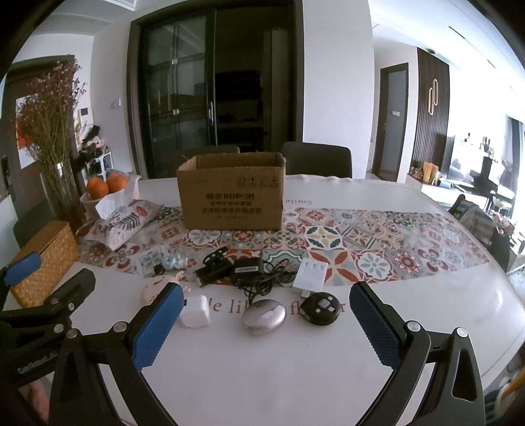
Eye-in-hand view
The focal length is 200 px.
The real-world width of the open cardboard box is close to 8.8 in.
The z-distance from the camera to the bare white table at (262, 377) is 7.8 in.
